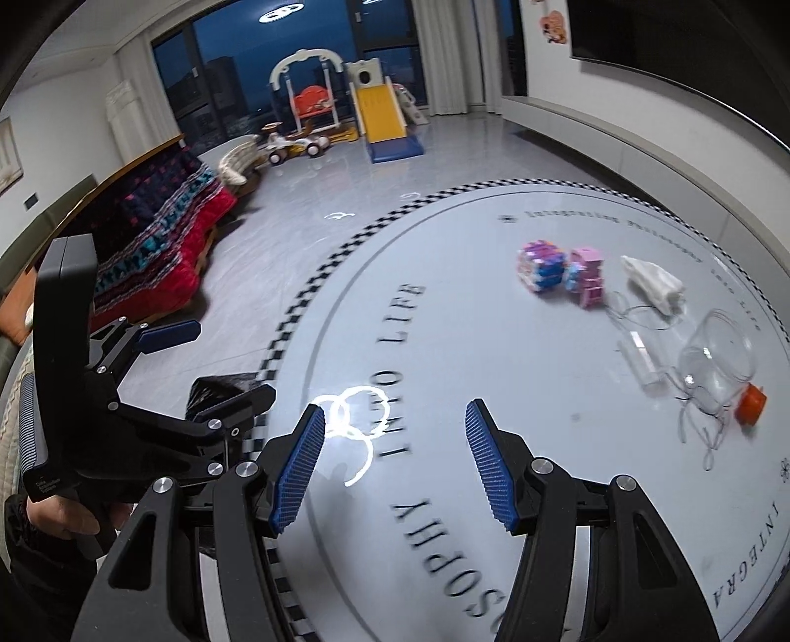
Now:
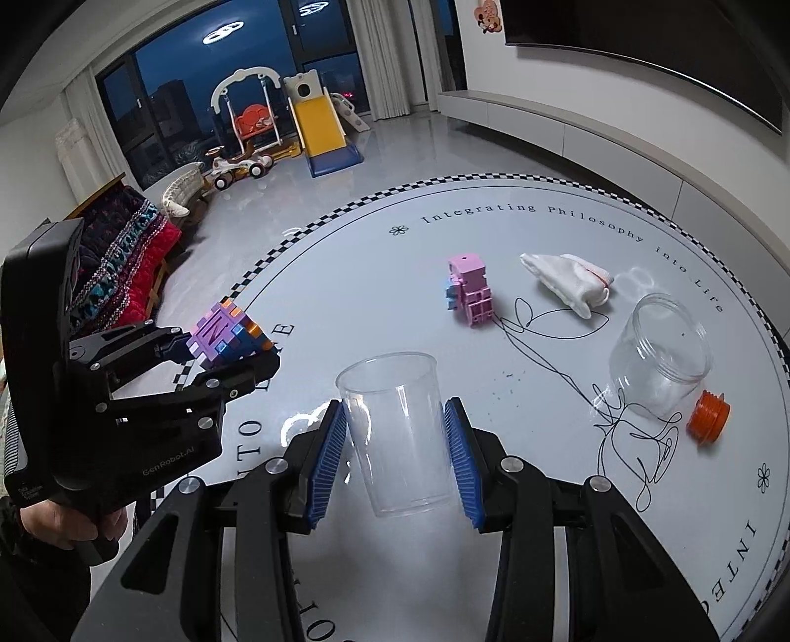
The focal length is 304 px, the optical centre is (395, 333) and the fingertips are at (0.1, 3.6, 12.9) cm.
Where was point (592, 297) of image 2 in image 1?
[673, 298]
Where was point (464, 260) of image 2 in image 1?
[585, 251]
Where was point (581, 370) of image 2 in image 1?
[664, 356]
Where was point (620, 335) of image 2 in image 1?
[690, 336]
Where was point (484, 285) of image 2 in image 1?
[597, 275]
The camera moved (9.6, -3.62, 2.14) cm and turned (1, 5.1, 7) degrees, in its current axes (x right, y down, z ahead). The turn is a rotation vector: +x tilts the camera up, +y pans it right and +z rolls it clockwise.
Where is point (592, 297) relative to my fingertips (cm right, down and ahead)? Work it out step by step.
Match in image 1: (673, 298)
Lens distortion: too large to triangulate
Depth: about 22.8 cm
Right of the camera: about 17.6 cm
Down from the camera: about -3.2 cm
From the fingertips = (right, down, depth) - fingertips = (17.6, -3.2, 22.8) - (0.1, 3.6, 12.9) = (17.5, -6.8, 9.9) cm
Between the fingers? no
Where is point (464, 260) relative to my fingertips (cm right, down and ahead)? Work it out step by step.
Match in image 1: (585, 251)
Lens distortion: too large to triangulate
Depth: about 24.3 cm
Right of the camera: about 5.7 cm
Down from the camera: about -6.1 cm
From the fingertips = (right, down, depth) - fingertips = (5.7, -6.1, 24.3) - (0.1, 3.6, 12.9) = (5.6, -9.7, 11.4) cm
Between the fingers? no
